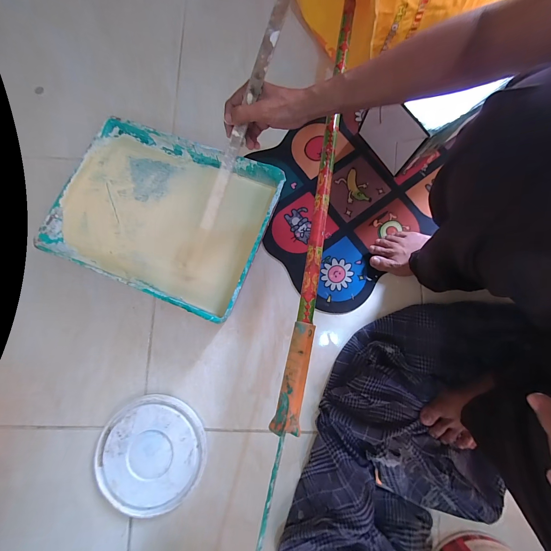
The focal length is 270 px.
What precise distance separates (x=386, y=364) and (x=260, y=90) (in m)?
0.46

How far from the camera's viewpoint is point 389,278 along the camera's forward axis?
0.51 meters

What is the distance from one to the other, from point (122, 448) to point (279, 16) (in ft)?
2.18

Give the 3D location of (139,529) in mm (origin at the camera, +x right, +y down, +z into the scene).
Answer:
(-216, 404, 429)

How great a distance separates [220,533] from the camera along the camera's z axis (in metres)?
0.43

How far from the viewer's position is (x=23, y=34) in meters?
0.65

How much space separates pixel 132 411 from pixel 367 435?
0.38 metres

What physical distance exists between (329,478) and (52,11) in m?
1.15

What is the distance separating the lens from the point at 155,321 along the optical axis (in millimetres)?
494

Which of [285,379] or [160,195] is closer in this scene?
[285,379]

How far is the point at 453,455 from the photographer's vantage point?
1.421 feet

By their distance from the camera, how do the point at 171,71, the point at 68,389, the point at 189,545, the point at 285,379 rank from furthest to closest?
1. the point at 171,71
2. the point at 68,389
3. the point at 189,545
4. the point at 285,379

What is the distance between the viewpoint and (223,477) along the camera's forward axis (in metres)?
0.45

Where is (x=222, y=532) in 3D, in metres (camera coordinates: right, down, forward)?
(-0.084, 0.410, 0.432)

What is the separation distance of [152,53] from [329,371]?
0.76 m

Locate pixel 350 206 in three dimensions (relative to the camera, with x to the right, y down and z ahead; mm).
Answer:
(149, -136, 535)

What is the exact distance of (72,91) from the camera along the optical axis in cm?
65.5

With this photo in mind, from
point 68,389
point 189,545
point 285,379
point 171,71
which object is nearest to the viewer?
point 285,379

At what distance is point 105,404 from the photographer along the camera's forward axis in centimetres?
46.8

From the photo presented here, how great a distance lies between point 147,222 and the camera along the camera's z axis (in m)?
0.49

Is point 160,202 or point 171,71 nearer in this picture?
point 160,202

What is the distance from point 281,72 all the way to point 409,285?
55.6 centimetres

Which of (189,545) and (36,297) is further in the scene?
(36,297)
